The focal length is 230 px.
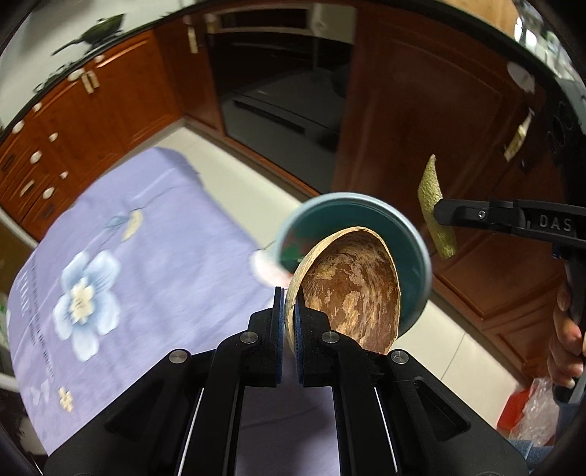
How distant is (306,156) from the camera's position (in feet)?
2.261

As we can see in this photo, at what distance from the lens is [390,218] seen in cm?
34.1

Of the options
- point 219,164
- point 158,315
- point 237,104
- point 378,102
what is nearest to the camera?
point 158,315

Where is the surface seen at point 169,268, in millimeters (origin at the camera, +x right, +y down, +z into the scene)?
(-134, 35, 232)

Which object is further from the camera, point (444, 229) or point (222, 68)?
point (222, 68)

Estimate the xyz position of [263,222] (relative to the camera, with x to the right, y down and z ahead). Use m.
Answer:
(-0.090, -0.059, 0.868)

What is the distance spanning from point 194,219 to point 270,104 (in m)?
0.540

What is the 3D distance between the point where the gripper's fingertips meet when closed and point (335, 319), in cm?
4.3

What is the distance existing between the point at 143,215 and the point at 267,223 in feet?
1.997

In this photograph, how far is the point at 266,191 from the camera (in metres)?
0.944

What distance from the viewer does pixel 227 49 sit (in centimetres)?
53.3

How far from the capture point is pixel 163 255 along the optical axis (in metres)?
0.241

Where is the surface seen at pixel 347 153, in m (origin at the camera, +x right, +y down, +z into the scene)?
(0.161, -0.223, 0.553)

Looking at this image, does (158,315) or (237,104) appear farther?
(237,104)

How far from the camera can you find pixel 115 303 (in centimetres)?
20.9

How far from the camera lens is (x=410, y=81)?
293 millimetres

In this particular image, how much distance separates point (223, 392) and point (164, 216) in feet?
0.888

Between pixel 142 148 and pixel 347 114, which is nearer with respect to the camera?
pixel 347 114

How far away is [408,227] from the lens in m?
0.320

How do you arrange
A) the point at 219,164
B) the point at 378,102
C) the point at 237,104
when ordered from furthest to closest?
the point at 219,164 > the point at 237,104 > the point at 378,102

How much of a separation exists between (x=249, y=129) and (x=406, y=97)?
63.6cm

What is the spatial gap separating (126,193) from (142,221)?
0.088 meters

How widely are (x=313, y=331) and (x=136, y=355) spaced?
0.219 metres

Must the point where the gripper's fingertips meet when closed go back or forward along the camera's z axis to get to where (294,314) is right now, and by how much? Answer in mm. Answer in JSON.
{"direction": "back", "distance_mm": 30}

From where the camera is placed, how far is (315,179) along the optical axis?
0.741 m

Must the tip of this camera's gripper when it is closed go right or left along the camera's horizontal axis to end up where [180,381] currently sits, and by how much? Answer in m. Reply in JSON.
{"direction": "left", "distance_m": 0.033}

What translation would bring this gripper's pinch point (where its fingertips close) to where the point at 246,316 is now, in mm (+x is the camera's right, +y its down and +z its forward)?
(-38, 41, 75)
